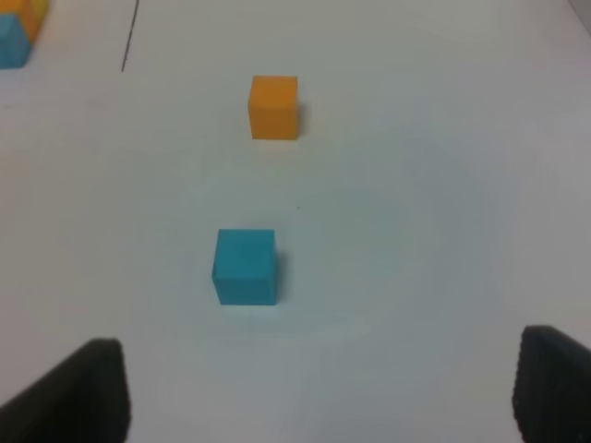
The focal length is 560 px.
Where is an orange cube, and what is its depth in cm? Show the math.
Location: (274, 108)
Opposite edges: (274, 76), (274, 139)
Span in pixels = 139 - 76 = 63 px
Actual span: about 5.5 cm
Distance from the camera = focal length * actual span / span in pixels = 560 * 5.5 / 63 = 48.9 cm
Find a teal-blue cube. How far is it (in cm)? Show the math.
Location: (245, 266)
Opposite edges: (244, 229), (244, 305)
Span in pixels = 305 - 229 = 76 px
Actual span: about 5.4 cm
Distance from the camera = focal length * actual span / span in pixels = 560 * 5.4 / 76 = 39.8 cm
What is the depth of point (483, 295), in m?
0.406
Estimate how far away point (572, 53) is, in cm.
57.7
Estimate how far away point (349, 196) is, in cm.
46.7
